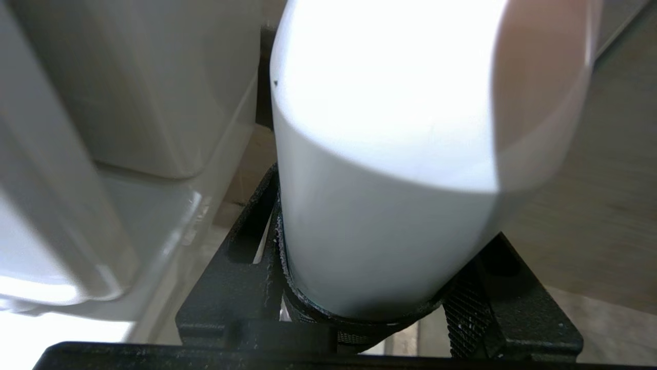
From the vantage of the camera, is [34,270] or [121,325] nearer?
[34,270]

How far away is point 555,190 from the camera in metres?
0.526

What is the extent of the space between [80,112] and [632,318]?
3.340ft

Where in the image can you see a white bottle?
(389, 153)

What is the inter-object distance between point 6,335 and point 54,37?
0.155 meters

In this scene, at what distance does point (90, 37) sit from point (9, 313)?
0.155 meters

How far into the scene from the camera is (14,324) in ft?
0.571

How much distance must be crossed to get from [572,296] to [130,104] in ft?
2.977

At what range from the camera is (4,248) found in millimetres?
128

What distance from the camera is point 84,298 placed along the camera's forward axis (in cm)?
16.1

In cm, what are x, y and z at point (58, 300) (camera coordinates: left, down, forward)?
(13.0, 5.7, 15.4)

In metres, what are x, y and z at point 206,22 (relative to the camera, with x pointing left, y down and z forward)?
(0.077, -0.098, 0.203)

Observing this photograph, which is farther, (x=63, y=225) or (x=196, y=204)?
(x=196, y=204)

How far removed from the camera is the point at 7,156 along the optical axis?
102mm

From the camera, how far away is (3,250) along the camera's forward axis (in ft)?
0.422

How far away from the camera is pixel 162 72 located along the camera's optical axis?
0.170m

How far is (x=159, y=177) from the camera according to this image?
239mm
